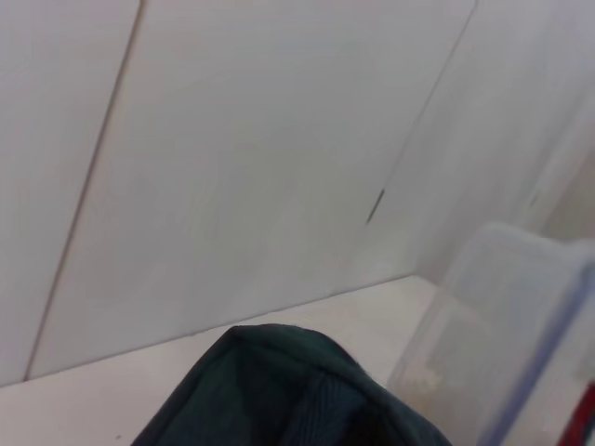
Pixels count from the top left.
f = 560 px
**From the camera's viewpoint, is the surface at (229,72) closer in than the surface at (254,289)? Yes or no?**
yes

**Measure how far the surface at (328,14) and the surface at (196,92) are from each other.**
0.12 m

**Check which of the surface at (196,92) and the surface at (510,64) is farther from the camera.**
the surface at (510,64)

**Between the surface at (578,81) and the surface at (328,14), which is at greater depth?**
the surface at (578,81)

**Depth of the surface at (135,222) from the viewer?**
0.37 m

